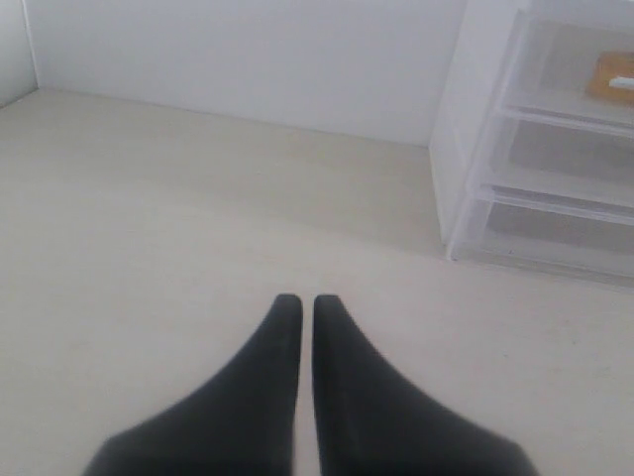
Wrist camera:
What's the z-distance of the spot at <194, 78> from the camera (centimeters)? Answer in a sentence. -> Seen from the camera, the spot at <194, 78> lies at a depth of 62.4 cm.
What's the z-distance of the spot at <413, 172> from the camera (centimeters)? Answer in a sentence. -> Seen from the camera, the spot at <413, 172> lies at a depth of 58.2 cm.
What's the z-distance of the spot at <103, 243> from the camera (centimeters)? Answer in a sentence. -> Seen from the camera, the spot at <103, 243> lies at a depth of 40.9 cm.
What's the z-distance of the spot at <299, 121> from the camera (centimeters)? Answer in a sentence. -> Seen from the camera, the spot at <299, 121> lies at a depth of 63.6 cm.
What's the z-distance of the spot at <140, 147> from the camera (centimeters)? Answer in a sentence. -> Seen from the camera, the spot at <140, 147> lies at a depth of 55.7 cm.
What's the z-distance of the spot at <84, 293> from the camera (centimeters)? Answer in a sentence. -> Seen from the camera, the spot at <84, 293> lies at a depth of 36.0 cm.
